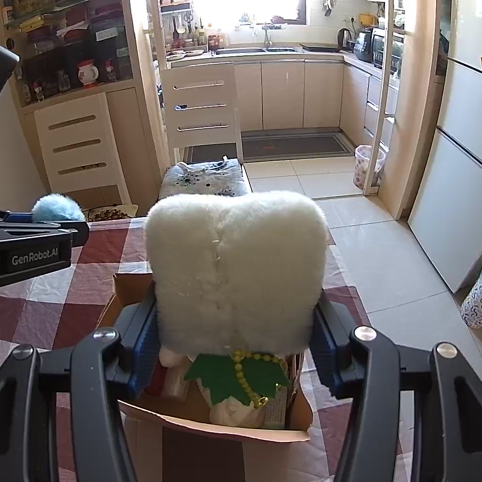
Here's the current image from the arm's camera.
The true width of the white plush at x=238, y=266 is 0.06 meters.
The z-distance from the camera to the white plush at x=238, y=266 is 0.09 meters.
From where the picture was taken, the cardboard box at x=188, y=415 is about 0.31 meters away.
